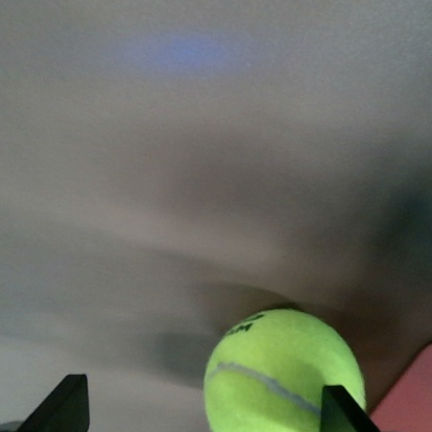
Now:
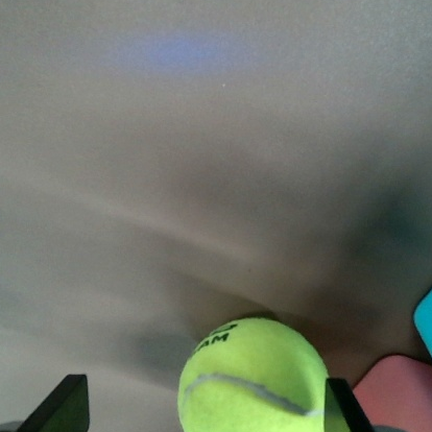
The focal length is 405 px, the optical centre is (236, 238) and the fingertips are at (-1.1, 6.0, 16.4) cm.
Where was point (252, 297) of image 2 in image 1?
[280, 292]
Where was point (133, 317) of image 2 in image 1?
[154, 318]
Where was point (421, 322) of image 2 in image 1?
out of view
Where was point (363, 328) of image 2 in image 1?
[404, 315]
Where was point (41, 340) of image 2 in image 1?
[66, 348]
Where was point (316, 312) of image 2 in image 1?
[349, 303]
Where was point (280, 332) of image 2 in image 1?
[305, 325]
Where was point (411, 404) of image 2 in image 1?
out of view
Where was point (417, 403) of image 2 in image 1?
out of view
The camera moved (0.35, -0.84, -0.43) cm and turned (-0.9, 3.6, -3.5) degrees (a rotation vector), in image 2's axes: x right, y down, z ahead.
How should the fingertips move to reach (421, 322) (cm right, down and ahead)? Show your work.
In image 1: out of view, so can't triangulate
Depth by eye: about 18.8 cm
Right of the camera = (x - centre x) * depth / focal length = (421 - 236) * 18.8 / 405 = 8.6 cm
Down from the camera = (y - centre y) * depth / focal length = (322 - 238) * 18.8 / 405 = 3.9 cm
Offset = (right, down, depth) - fingertips = (8.6, 3.9, 18.8) - (-1.1, 6.0, 16.4) = (9.7, -2.1, 2.4) cm
If I closed now, would that point be between the fingertips? no
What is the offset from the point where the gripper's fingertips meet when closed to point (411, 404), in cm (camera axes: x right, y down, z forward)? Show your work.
In image 1: out of view, so can't triangulate
Depth by eye: about 18.2 cm
Right of the camera = (x - centre x) * depth / focal length = (411 - 236) * 18.2 / 405 = 7.9 cm
Down from the camera = (y - centre y) * depth / focal length = (404 - 238) * 18.2 / 405 = 7.5 cm
Offset = (right, down, depth) - fingertips = (7.9, 7.5, 18.2) - (-1.1, 6.0, 16.4) = (9.0, 1.5, 1.8) cm
If I closed now, would that point be between the fingertips? no
